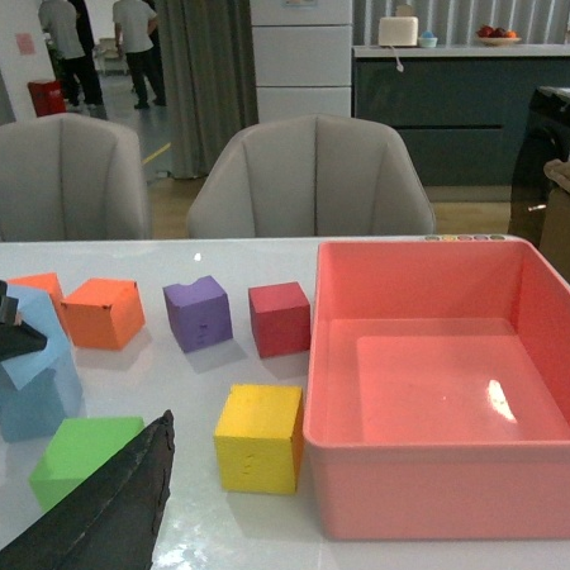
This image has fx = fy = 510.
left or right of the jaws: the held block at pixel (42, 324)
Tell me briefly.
Confirmed: left.
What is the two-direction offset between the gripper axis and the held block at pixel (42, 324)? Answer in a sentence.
Move the gripper 0.241 m to the left and 0.150 m down.
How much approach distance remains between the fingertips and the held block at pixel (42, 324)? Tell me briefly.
0.278 m or so.
